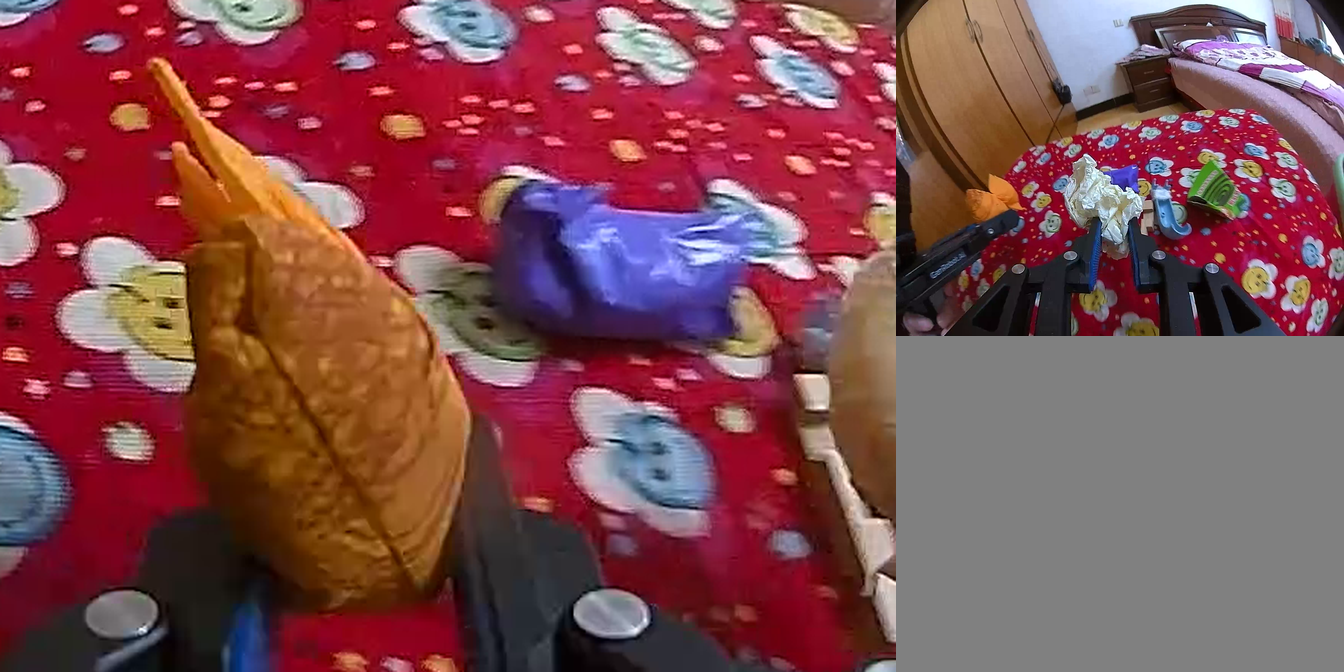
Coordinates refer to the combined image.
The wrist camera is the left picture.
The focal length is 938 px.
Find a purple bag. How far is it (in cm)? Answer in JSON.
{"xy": [611, 264], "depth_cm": 20.9}
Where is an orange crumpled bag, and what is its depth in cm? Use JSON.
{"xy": [318, 410], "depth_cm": 7.8}
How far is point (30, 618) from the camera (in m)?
0.14
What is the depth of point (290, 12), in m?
0.29
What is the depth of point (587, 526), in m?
0.19
